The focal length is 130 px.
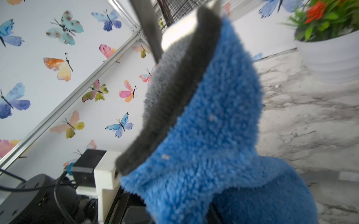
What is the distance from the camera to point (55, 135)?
55.3 cm

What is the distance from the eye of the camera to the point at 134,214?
156 mm

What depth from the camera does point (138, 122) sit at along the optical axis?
770 millimetres

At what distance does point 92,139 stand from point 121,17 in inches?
25.10

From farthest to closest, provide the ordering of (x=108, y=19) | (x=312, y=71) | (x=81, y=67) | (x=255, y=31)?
(x=108, y=19)
(x=81, y=67)
(x=255, y=31)
(x=312, y=71)

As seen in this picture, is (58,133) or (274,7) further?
(58,133)

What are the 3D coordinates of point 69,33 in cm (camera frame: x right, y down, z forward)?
(-52.0, -34.1, 58.9)

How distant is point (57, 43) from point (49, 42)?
2.8 centimetres

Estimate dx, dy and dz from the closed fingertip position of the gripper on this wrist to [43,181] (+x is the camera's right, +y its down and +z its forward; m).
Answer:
(-0.181, 0.032, 0.065)

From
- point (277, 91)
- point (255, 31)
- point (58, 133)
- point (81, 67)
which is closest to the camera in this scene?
point (277, 91)

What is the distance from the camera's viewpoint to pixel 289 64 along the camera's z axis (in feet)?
1.261

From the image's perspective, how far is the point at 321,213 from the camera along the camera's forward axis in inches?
7.27

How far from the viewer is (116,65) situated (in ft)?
2.293

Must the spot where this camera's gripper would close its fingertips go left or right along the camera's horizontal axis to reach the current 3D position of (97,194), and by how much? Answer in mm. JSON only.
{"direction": "left", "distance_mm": 95}

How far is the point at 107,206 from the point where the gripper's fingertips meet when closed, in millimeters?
128

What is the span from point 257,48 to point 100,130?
2.664 ft

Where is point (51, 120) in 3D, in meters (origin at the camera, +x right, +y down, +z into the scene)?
(-0.526, 0.034, 0.510)

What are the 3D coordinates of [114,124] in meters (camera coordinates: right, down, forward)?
(-0.366, 0.070, 0.693)

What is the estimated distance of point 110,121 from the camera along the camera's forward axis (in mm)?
683

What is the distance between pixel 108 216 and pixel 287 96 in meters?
0.440

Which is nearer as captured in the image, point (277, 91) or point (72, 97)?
point (277, 91)

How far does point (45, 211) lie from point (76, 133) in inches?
22.25

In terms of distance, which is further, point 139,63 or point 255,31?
point 139,63

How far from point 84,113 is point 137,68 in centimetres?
36.6

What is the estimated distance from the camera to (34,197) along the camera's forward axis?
0.147 metres

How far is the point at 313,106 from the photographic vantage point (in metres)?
0.275

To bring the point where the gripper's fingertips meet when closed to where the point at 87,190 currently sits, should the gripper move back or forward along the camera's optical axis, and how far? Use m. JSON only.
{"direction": "forward", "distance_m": 0.044}
